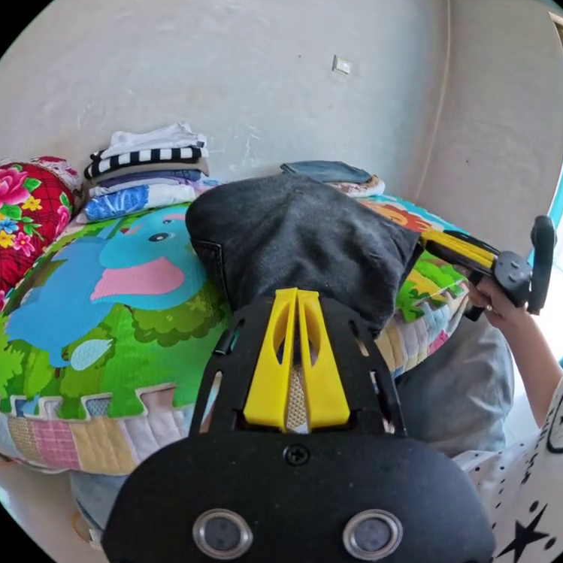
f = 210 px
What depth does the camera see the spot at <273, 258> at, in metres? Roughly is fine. about 0.26m
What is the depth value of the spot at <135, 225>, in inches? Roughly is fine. about 21in
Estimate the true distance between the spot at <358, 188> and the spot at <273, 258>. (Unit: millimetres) about 789mm
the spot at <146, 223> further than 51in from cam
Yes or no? no
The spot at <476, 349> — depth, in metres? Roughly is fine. about 0.30m
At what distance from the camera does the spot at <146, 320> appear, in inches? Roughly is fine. about 10in
